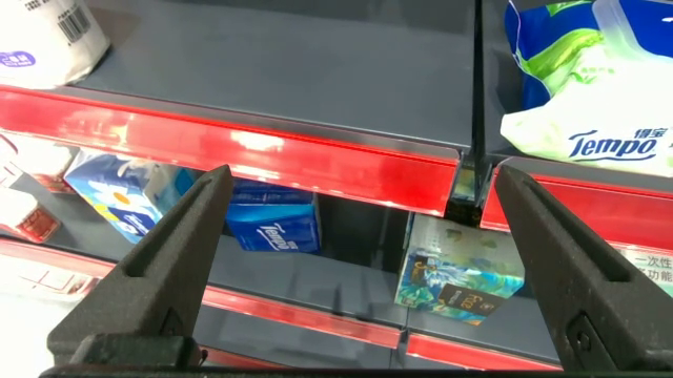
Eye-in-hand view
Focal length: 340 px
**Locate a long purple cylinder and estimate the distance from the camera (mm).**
not in the image

